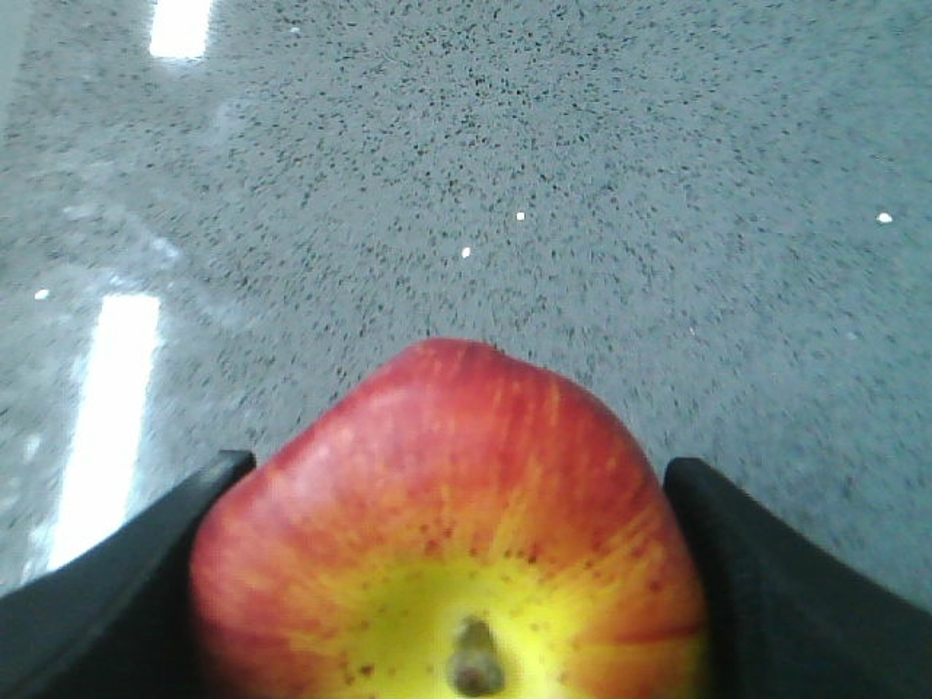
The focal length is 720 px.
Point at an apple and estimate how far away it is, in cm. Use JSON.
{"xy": [463, 535], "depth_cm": 8.2}
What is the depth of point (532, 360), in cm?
30.2
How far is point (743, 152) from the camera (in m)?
0.34
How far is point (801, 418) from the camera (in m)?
0.29
